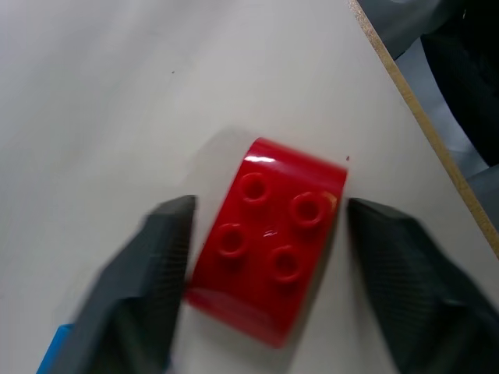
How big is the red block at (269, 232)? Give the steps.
Real size ≈ 5.6 cm
Opposite edges: (233, 327), (300, 152)
Size in the image = √((300 − 233)² + (327 − 152)²) = 187 px
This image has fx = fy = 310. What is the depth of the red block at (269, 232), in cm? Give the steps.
Distance = focal length × real size ÷ size in the image = 310 × 5.6 ÷ 187 = 9.3 cm
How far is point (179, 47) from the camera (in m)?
0.13
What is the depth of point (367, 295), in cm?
8.8
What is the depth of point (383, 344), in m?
0.08
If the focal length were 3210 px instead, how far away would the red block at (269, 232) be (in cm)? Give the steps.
Distance = focal length × real size ÷ size in the image = 3210 × 5.6 ÷ 187 = 96.1 cm
